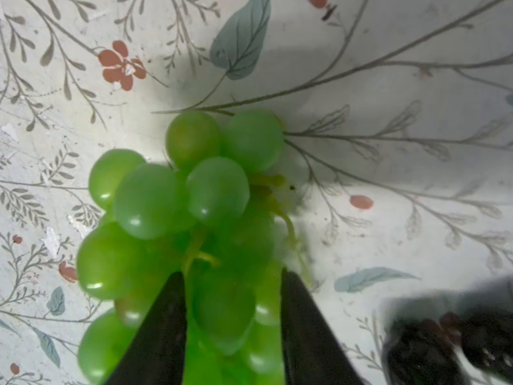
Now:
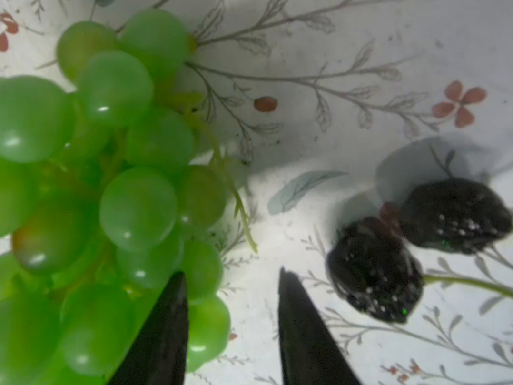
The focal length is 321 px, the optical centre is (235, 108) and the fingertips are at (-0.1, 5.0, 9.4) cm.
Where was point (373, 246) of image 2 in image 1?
[437, 361]
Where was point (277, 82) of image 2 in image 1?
[379, 187]
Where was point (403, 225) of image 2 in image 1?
[467, 346]
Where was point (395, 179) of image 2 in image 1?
[464, 297]
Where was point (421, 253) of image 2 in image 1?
[473, 370]
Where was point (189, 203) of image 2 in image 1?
[264, 293]
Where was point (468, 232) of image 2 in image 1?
out of view
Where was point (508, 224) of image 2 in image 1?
out of view
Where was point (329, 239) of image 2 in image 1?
[384, 325]
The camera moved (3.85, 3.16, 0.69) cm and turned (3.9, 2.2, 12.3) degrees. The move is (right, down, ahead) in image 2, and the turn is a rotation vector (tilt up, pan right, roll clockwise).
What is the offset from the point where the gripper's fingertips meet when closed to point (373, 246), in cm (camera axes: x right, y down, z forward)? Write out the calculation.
In image 1: (437, 361)
Lens distortion: small
Without the rotation = (437, 361) rotated by (-3.9, -2.2, -12.3) degrees = (483, 341)
Parallax in x = 483 - 373 = 110 px
Pixels from centre = 483 - 235 = 248 px
Depth = (focal length * move right - pixels from centre * move ahead) / parallax = (321 * 3.85 - 248 * 0.69) / 110 = (1235.85 - 171.12) / 110 = 1064.73 / 110 = 9.7 cm
Right of the camera ≈ 4.2 cm
Down from the camera ≈ 3.9 cm
Offset = (right, down, depth) - fingertips = (4.2, 3.9, 9.7) - (-0.1, 5.0, 9.4) = (4.3, -1.1, 0.3) cm
Between the fingers? maybe
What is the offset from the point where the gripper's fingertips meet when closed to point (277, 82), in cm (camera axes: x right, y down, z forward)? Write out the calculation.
In image 1: (379, 187)
Lens distortion: small
Without the rotation = (379, 187) rotated by (-3.9, -2.2, -12.3) degrees = (382, 177)
Parallax in x = 382 - 277 = 105 px
Pixels from centre = 382 - 235 = 147 px
Depth = (focal length * move right - pixels from centre * move ahead) / parallax = (321 * 3.85 - 147 * 0.69) / 105 = (1235.85 - 101.43) / 105 = 1134.42 / 105 = 10.8 cm
Right of the camera = (x - centre x) * depth / focal length = (277 - 235) * 10.8 / 321 = 1.4 cm
Down from the camera = (y - centre y) * depth / focal length = (82 - 108) * 10.8 / 321 = -0.9 cm
Offset = (right, down, depth) - fingertips = (1.4, -0.9, 10.8) - (-0.1, 5.0, 9.4) = (1.5, -5.9, 1.4) cm
Between the fingers? no
